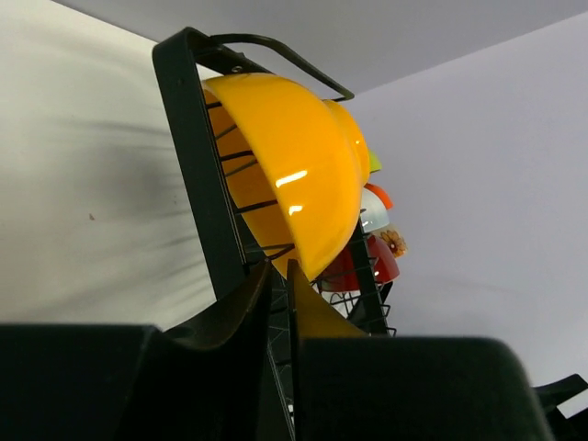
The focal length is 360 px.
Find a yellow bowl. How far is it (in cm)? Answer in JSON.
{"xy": [305, 169], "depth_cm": 14.3}
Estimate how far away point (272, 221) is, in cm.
21.0
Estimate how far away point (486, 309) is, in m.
0.759
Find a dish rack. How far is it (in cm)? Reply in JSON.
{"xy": [231, 250], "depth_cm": 14.4}
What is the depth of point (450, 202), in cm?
74.7
